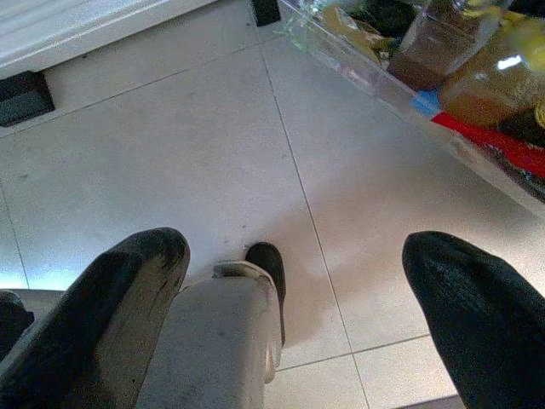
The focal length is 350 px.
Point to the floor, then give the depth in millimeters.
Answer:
(214,128), 624 millimeters

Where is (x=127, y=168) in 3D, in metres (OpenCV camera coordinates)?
(-0.272, -0.060, 0.644)

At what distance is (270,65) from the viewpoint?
602 mm

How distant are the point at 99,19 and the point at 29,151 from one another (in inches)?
11.26

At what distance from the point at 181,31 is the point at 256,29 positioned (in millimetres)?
134

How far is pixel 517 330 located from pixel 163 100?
649mm

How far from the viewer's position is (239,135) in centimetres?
62.0

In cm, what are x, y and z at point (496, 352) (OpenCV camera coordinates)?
(4.3, 2.9, 6.6)

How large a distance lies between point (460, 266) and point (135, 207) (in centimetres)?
64.3

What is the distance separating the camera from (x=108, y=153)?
2.121 ft

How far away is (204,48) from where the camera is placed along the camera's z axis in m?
0.611

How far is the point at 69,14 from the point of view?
59.6 cm

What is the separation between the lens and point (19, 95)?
621 millimetres

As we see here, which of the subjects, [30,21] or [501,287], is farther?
[30,21]

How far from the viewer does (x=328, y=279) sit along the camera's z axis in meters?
0.606

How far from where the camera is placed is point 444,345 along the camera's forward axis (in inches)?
3.26

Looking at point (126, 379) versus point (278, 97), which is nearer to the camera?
point (126, 379)
